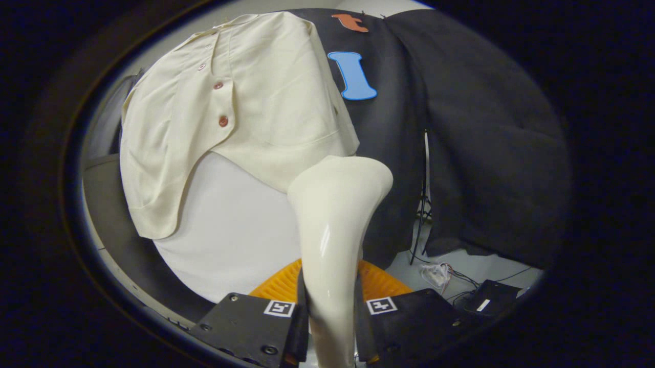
Q1. Report the depth value at the garment steamer at (335, 224). Reply in plain English.
A1. 109mm or so.

Q2. Verify: the hanging cream shirt at (266, 102) has smaller depth from the camera than pixel (350, 98). True or false?
A2. True.

Q3. Compare the depth of pixel (321, 219) and pixel (213, 112). Which is farther? Reply in plain English.
A3. Pixel (213, 112).

Q4. What is the distance between the camera and pixel (273, 154)? Reply in plain English.
A4. Close to 191mm.

Q5. Camera-to-pixel (235, 189) range? Reply in plain English.
A5. Its depth is about 187mm.

Q6. Which one is closer to the lens, pixel (240, 165) or pixel (422, 95), in this image? Reply in plain English.
A6. The closer one is pixel (240, 165).

